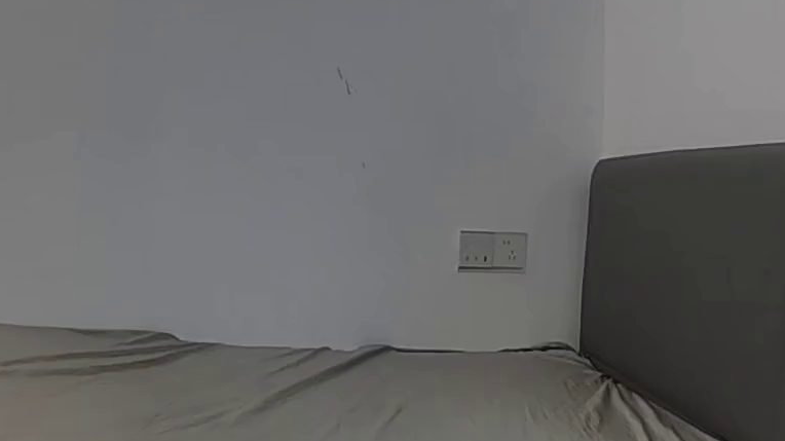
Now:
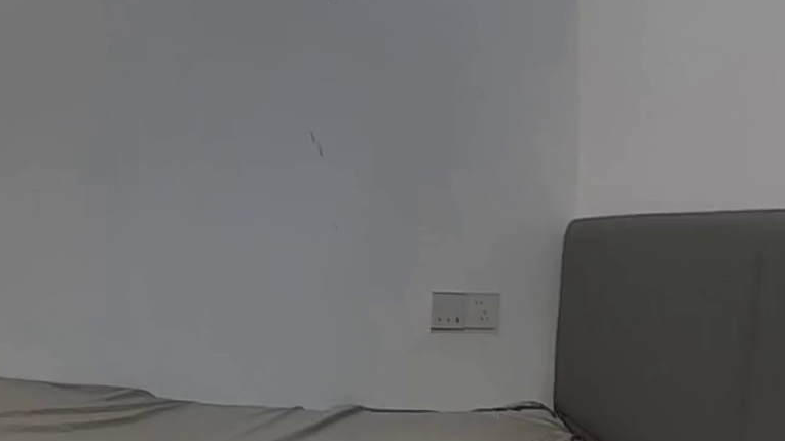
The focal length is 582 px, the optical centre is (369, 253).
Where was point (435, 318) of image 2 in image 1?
[462, 257]
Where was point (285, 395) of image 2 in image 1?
[311, 336]
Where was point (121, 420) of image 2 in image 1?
[147, 363]
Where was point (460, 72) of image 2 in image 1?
[486, 13]
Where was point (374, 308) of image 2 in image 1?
[401, 248]
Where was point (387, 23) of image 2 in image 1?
out of view
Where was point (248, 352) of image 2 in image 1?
[273, 293]
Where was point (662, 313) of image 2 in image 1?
[695, 248]
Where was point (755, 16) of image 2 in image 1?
out of view
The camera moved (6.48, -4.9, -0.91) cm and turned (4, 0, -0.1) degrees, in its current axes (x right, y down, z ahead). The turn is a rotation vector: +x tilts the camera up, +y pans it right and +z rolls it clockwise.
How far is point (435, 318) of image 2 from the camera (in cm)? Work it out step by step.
In image 1: (462, 257)
Lens distortion: small
With the camera's turn undone = (462, 257) rotated by (-4, 0, 0.1) degrees = (462, 298)
Disparity in x = 462 − 435 = 27 px
Pixels from centre = 462 − 369 = 93 px
Depth = (focal length × move right − pixels from centre × move ahead) / disparity = (582 × 6.48 − 93 × (-0.91)) / 27 = (3771.36 − (-84.63)) / 27 = 3855.99 / 27 = 142.8 cm
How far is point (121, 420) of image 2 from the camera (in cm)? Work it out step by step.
In image 1: (147, 363)
Lens distortion: too large to triangulate
Estimated depth ≈ 117.2 cm
